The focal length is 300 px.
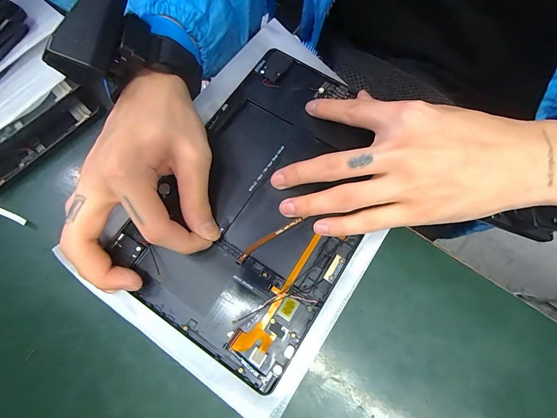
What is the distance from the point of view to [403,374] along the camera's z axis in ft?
0.657

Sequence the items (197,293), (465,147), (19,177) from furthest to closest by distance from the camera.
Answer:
1. (19,177)
2. (197,293)
3. (465,147)

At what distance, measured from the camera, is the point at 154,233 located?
0.612 feet

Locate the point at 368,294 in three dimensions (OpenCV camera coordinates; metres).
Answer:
(0.064, 0.061, 0.216)

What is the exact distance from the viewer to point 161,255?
0.736ft

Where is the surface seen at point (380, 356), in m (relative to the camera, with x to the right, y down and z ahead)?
(0.069, 0.100, 0.204)

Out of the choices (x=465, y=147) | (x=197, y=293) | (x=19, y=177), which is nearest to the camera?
(x=465, y=147)

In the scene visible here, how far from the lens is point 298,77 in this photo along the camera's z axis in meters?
0.266

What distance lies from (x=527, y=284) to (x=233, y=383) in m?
0.971

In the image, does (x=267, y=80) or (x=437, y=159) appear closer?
(x=437, y=159)

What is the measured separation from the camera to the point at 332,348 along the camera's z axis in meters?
0.205

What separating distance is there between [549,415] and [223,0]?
367 mm

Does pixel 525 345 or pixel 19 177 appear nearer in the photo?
pixel 525 345

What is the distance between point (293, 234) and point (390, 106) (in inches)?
4.40

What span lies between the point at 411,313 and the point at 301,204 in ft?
0.357

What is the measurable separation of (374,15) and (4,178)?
1.229 feet

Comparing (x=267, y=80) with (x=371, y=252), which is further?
(x=267, y=80)

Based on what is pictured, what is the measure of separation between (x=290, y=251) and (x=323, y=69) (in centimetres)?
17.6

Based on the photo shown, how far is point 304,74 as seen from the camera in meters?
0.266

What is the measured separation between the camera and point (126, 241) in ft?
0.739

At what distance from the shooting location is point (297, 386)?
198 mm

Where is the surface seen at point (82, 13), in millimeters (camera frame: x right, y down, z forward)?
(-116, -116, 179)

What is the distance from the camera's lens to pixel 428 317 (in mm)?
211
